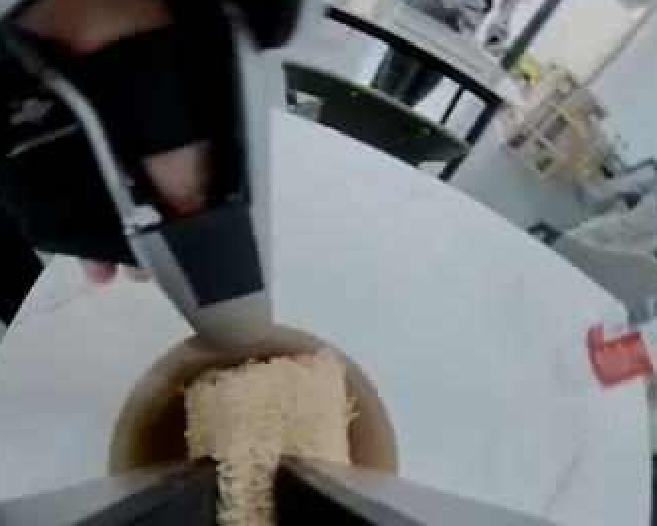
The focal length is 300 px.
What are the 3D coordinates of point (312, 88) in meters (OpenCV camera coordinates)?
(-0.023, -0.406, 0.677)

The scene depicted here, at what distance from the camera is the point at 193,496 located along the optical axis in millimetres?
71

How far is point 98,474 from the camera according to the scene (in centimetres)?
10.0

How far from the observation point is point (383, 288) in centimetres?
23.0

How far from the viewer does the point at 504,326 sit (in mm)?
264

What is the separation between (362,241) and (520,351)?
0.17 metres

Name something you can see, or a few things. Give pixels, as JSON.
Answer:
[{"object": "bowl", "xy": [134, 423]}]

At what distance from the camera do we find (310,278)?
0.690 feet

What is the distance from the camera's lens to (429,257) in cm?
26.8

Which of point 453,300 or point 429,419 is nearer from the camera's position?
point 429,419

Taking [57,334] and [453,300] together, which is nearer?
[57,334]

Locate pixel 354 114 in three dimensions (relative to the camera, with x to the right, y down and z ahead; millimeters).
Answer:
(67, -330, 671)

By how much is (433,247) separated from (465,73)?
779mm

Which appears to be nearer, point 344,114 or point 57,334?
point 57,334

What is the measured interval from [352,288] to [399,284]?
42 millimetres

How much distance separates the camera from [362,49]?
2833mm

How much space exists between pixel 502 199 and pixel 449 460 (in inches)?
93.43

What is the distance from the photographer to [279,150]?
0.889ft
